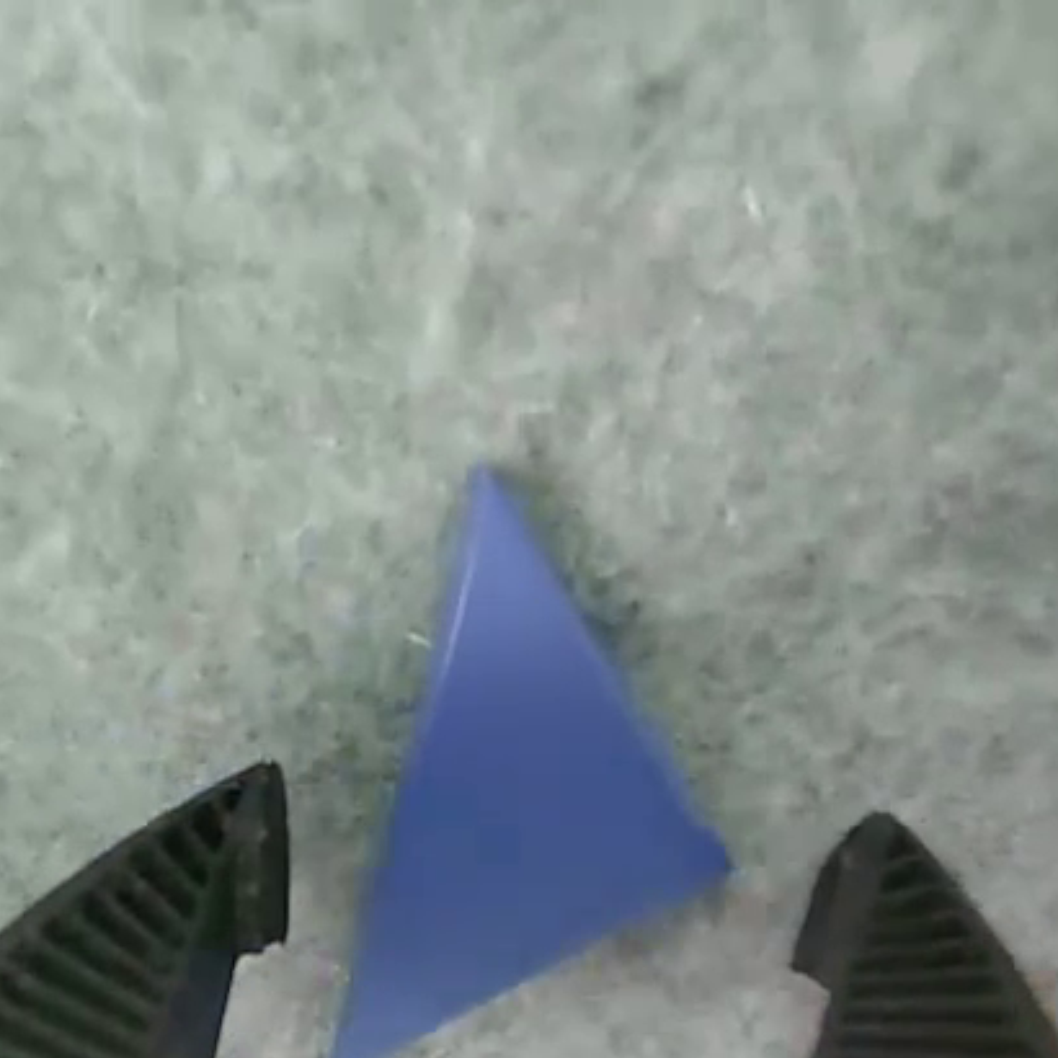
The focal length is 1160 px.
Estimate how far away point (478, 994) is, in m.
0.120
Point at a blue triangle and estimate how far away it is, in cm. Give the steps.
Location: (545, 832)
Edges: (405, 774), (726, 854)
Span in the image = sqrt((726 - 405)^2 + (854 - 774)^2) = 331 px
True span ≈ 3.3 cm
Depth = focal length * true span / span in the image = 1160 * 3.3 / 331 = 11.6 cm
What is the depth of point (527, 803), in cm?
11.4
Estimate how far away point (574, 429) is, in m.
0.116
